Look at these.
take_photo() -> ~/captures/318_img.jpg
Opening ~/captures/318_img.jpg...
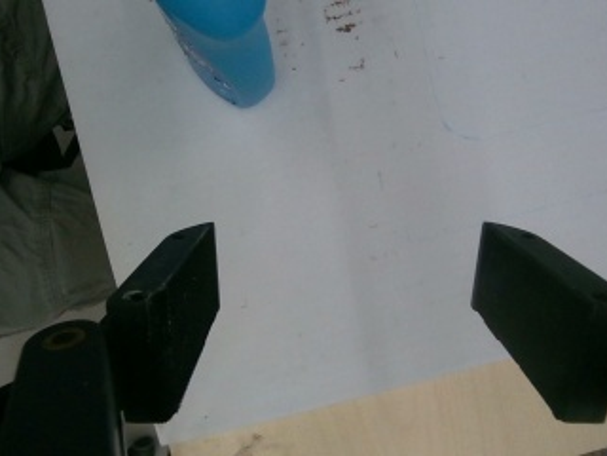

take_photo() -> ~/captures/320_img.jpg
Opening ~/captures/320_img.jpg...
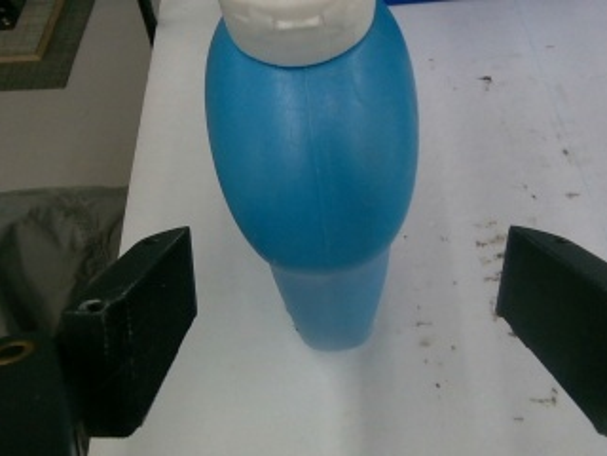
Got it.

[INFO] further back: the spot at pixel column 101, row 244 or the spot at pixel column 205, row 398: The spot at pixel column 101, row 244
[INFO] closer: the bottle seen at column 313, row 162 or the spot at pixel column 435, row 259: The bottle seen at column 313, row 162
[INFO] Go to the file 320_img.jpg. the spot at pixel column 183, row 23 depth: 34.9 cm
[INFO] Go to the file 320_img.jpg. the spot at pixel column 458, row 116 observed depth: 28.0 cm
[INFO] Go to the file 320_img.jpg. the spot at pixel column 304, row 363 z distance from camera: 22.3 cm
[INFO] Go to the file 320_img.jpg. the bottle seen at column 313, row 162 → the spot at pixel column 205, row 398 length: 17.3 cm
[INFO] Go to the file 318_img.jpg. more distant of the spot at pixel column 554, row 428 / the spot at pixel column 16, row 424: The spot at pixel column 554, row 428
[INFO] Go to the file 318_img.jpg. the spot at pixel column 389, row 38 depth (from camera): 34.5 cm
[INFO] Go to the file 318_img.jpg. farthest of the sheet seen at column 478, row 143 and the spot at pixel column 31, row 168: The spot at pixel column 31, row 168
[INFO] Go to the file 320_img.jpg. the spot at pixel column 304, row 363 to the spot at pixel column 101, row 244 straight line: 31.8 cm
